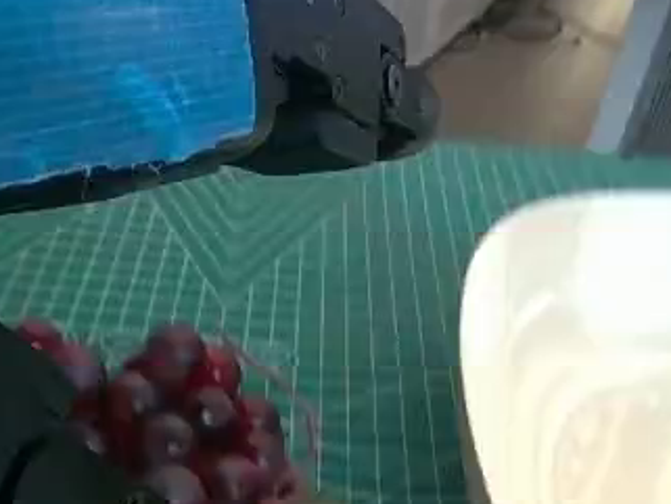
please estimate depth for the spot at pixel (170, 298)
around 33.0 centimetres
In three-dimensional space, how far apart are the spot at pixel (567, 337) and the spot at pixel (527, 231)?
around 4.8 centimetres
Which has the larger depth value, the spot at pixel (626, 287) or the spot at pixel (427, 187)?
the spot at pixel (427, 187)
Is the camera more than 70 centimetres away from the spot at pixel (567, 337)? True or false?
false
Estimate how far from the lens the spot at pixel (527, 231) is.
around 29.0 centimetres
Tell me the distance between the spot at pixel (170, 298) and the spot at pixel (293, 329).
around 5.2 centimetres
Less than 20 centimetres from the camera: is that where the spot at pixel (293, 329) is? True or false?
false
